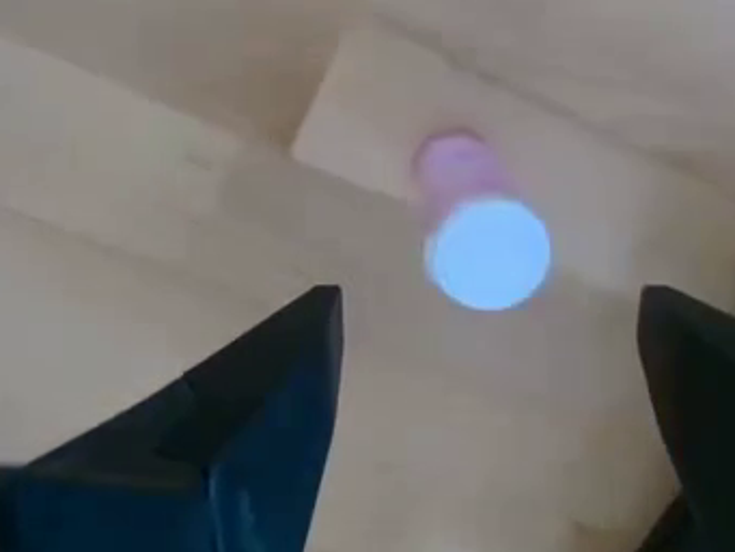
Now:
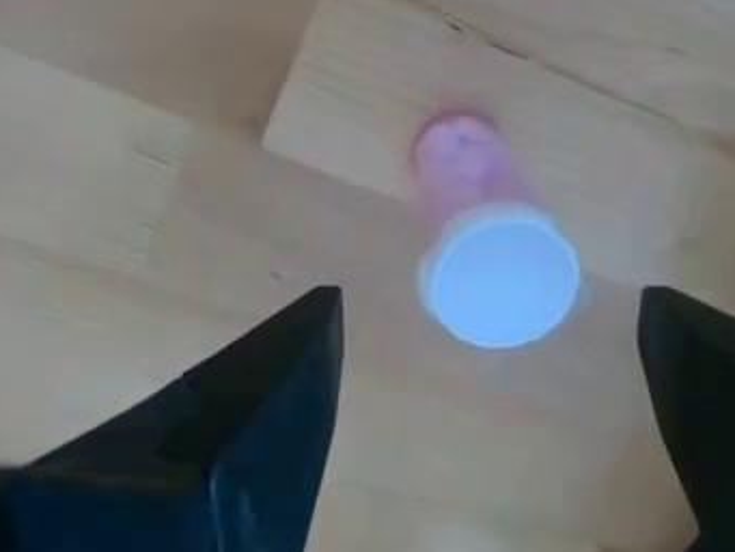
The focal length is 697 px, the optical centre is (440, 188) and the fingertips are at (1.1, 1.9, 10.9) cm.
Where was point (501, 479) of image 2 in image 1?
[488, 456]
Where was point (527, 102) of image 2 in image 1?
[511, 124]
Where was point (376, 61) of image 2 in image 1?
[387, 86]
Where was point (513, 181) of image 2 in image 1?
[501, 182]
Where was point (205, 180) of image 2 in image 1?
[244, 185]
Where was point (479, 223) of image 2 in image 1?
[474, 208]
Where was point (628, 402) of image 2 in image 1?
[601, 384]
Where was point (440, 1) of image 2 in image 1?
[440, 38]
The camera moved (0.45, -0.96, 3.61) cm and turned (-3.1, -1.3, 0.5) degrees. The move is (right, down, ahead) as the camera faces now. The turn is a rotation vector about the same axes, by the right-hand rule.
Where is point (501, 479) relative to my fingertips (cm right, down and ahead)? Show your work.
Match in image 1: (488, 456)
Lens distortion: small
With the camera's turn undone = (488, 456) rotated by (3.1, 1.3, -0.5) degrees = (505, 414)
Parallax in y = 414 - 479 = -65 px
Pixels from centre = 414 - 188 = 226 px
Depth = (focal length * move down - pixels from centre * move ahead) / parallax = (697 * (-0.96) - 226 * 3.61) / (-65) = (-669.12 - 815.86) / (-65) = -1484.98 / (-65) = 22.8 cm
Right of the camera = (x - centre x) * depth / focal length = (501 - 440) * 22.8 / 697 = 2.0 cm
Down from the camera = (y - centre y) * depth / focal length = (479 - 188) * 22.8 / 697 = 9.5 cm
From the fingertips = (right, down, depth) - fingertips = (2.0, 9.5, 22.8) - (1.1, 1.9, 10.9) = (0.9, 7.6, 11.9) cm
Between the fingers? no
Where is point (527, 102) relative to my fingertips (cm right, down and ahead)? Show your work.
Match in image 1: (511, 124)
Lens distortion: small
With the camera's turn undone = (511, 124) rotated by (3.1, 1.3, -0.5) degrees = (527, 85)
Parallax in y = 85 - 102 = -17 px
Pixels from centre = 85 - 188 = -103 px
Depth = (focal length * move down - pixels from centre * move ahead) / parallax = (697 * (-0.96) - (-103) * 3.61) / (-17) = (-669.12 - (-371.83)) / (-17) = -297.29 / (-17) = 17.5 cm
Right of the camera = (x - centre x) * depth / focal length = (527 - 440) * 17.5 / 697 = 2.2 cm
Down from the camera = (y - centre y) * depth / focal length = (102 - 188) * 17.5 / 697 = -2.2 cm
From the fingertips = (right, down, depth) - fingertips = (2.2, -2.2, 17.5) - (1.1, 1.9, 10.9) = (1.1, -4.1, 6.6) cm
Between the fingers? no
